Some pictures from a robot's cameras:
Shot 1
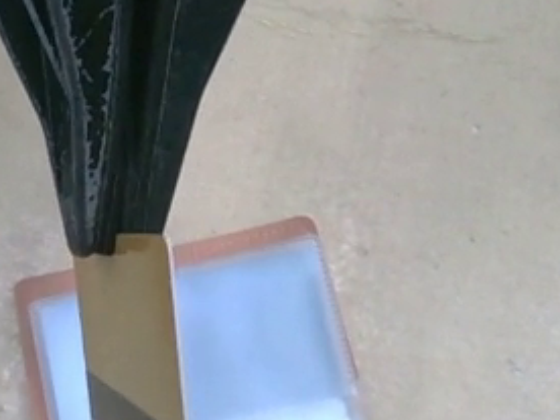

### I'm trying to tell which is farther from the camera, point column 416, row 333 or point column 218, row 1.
Point column 416, row 333, I'd say.

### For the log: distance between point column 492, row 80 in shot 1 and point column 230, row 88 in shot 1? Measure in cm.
I get 10 cm.

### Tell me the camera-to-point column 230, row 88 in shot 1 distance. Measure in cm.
I'd say 35 cm.

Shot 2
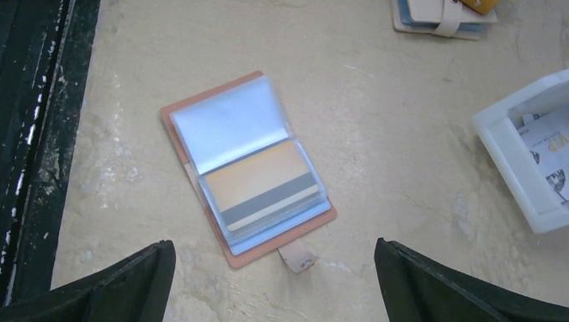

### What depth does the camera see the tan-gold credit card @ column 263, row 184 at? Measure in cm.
Somewhere near 31 cm.

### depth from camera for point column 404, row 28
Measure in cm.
41 cm.

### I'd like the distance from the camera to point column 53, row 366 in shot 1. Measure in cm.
About 27 cm.

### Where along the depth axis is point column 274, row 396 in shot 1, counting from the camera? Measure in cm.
It's roughly 27 cm from the lens.

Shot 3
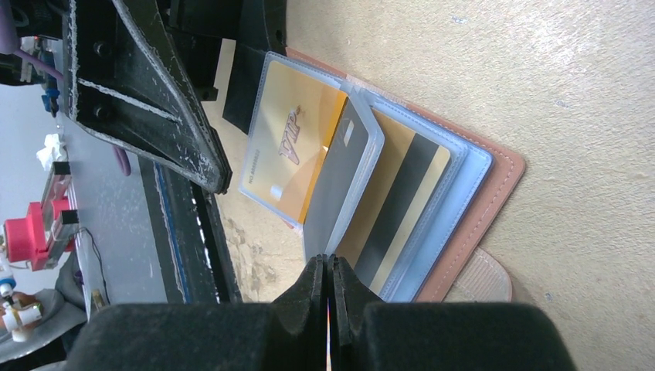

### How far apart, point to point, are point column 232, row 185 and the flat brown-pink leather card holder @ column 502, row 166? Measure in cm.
It comes to 21 cm.

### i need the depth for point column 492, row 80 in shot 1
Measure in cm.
35 cm or so.

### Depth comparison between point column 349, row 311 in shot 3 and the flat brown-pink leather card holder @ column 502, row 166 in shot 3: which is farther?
That would be the flat brown-pink leather card holder @ column 502, row 166 in shot 3.

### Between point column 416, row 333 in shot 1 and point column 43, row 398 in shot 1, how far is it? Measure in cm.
I get 12 cm.

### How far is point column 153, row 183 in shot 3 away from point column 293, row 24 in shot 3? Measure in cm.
It comes to 27 cm.

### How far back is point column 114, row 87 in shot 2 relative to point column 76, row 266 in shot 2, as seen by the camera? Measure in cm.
It's 6 cm deeper.

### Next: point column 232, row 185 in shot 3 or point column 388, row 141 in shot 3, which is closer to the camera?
Point column 388, row 141 in shot 3 is closer.

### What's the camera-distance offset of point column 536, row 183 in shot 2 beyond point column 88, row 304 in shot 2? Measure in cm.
About 24 cm.

